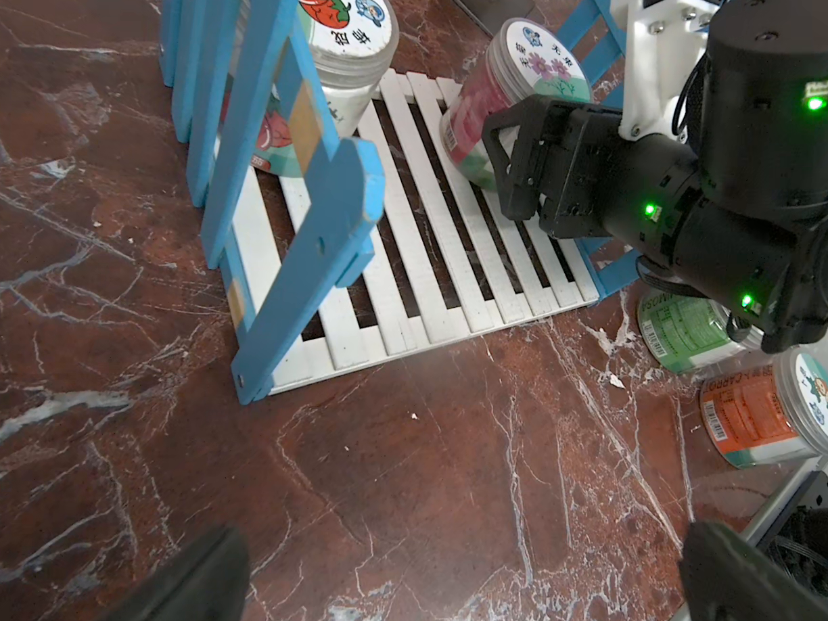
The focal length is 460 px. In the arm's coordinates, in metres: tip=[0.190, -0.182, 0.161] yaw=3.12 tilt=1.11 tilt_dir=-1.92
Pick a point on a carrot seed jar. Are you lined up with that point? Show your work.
Carrot seed jar: pixel (755, 421)
Where the gripper would land, going straight down: (282, 566)
Error right in the picture ≈ 0.363 m
Error up in the picture ≈ 0.104 m
Picture right, in the arm's axes = (cos(yaw), sin(yaw)) = (cos(3.12), sin(3.12)) = (-1.000, 0.022)
Picture up, in the arm's axes = (-sin(yaw), cos(yaw)) = (-0.022, -1.000)
Move = error right × picture right + error up × picture up = 0.363 × (-1.000, 0.022) + 0.104 × (-0.022, -1.000) = (-0.365, -0.096) m
Target = tip + move = (0.190, -0.182) + (-0.365, -0.096) = (-0.175, -0.278) m
Distance to move = √((-0.365)² + (-0.096)²) = 0.377 m
Lined up (within 0.02 m)? 0.377 ≥ 0.02, so no
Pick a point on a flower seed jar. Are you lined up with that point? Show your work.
Flower seed jar: pixel (546, 69)
Where the gripper would land, going straight down: (282, 566)
Error right in the picture ≈ 0.098 m
Error up in the picture ≈ 0.278 m
Picture right, in the arm's axes = (cos(yaw), sin(yaw)) = (cos(3.12), sin(3.12)) = (-1.000, 0.022)
Picture up, in the arm's axes = (-sin(yaw), cos(yaw)) = (-0.022, -1.000)
Move = error right × picture right + error up × picture up = 0.098 × (-1.000, 0.022) + 0.278 × (-0.022, -1.000) = (-0.104, -0.276) m
Target = tip + move = (0.190, -0.182) + (-0.104, -0.276) = (0.086, -0.458) m
Distance to move = √((-0.104)² + (-0.276)²) = 0.295 m
Lined up (within 0.02 m)? 0.295 ≥ 0.02, so no
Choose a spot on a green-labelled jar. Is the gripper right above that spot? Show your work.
Green-labelled jar: pixel (684, 328)
Where the gripper would land, going straight down: (282, 566)
Error right in the picture ≈ 0.296 m
Error up in the picture ≈ 0.170 m
Picture right, in the arm's axes = (cos(yaw), sin(yaw)) = (cos(3.12), sin(3.12)) = (-1.000, 0.022)
Picture up, in the arm's axes = (-sin(yaw), cos(yaw)) = (-0.022, -1.000)
Move = error right × picture right + error up × picture up = 0.296 × (-1.000, 0.022) + 0.170 × (-0.022, -1.000) = (-0.300, -0.163) m
Target = tip + move = (0.190, -0.182) + (-0.300, -0.163) = (-0.110, -0.345) m
Distance to move = √((-0.300)² + (-0.163)²) = 0.341 m
Lined up (within 0.02 m)? 0.341 ≥ 0.02, so no
